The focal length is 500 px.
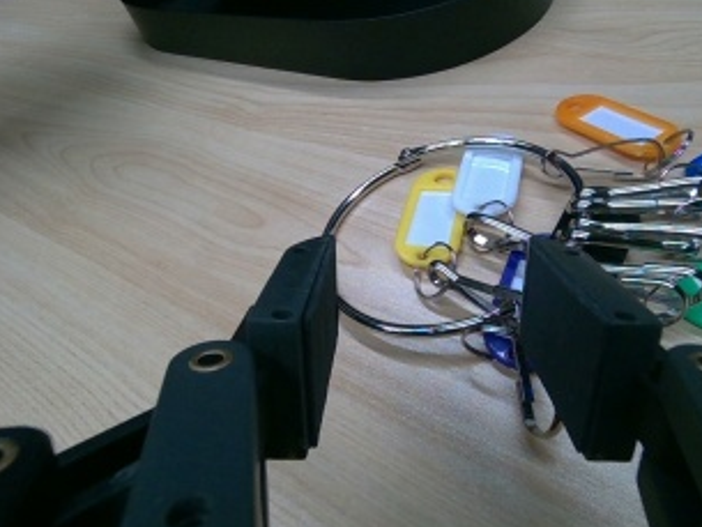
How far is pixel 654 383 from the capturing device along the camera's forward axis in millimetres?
67

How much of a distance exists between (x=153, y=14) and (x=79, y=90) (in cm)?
6.8

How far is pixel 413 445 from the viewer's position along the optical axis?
0.127m

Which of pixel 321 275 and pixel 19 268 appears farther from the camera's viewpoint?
pixel 19 268

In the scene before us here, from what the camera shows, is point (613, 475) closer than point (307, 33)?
Yes

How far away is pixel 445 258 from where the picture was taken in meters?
0.153

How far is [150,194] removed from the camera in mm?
230

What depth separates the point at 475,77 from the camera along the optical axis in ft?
0.725

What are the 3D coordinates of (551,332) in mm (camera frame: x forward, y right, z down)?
(86, 35, 12)

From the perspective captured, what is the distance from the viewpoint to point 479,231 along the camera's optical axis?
15.6cm

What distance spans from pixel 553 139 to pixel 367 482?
0.137m

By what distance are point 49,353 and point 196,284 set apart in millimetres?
56

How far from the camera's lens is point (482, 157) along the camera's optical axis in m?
0.179

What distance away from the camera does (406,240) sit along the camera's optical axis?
0.539 feet

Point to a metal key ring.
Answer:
[408,330]

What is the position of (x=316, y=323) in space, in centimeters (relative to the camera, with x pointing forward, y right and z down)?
(8.0, -0.5, 0.9)

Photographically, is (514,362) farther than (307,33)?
No

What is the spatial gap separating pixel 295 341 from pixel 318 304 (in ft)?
0.040
